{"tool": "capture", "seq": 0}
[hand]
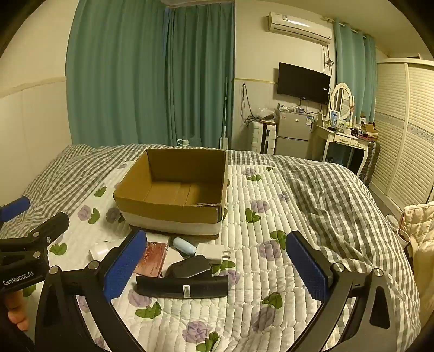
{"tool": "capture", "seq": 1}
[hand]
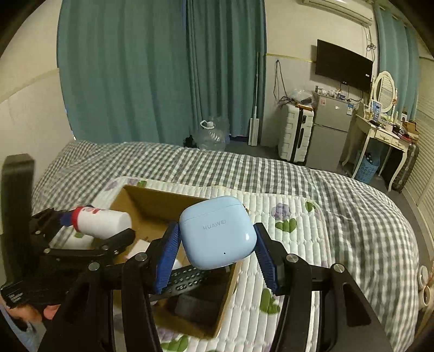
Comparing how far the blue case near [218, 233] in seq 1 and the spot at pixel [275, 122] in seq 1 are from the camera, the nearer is the blue case near [218, 233] in seq 1.
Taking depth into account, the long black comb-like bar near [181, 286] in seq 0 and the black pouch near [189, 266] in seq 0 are 46 mm apart.
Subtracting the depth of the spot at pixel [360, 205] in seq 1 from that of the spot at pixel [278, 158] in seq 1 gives 1573 mm.
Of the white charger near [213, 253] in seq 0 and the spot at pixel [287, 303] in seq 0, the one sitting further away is the white charger near [213, 253] in seq 0.
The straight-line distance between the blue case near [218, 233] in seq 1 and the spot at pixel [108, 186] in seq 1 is 420 mm.
